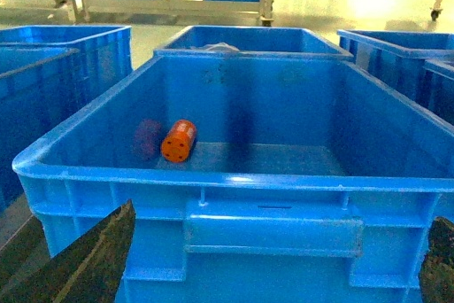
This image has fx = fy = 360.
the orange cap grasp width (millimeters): 44
